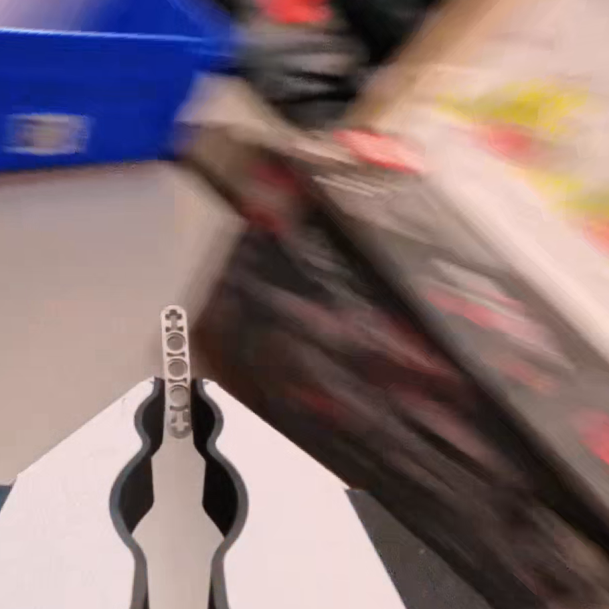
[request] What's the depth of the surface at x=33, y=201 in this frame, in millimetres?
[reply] 399 mm.
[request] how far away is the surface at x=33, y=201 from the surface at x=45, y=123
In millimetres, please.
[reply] 54 mm.
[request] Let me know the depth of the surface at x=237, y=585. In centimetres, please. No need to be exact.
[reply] 7 cm.
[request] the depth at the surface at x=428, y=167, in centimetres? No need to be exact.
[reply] 39 cm.
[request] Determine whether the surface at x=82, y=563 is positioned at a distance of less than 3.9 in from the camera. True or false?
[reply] True.
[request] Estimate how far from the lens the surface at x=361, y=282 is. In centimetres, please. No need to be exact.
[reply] 26 cm.
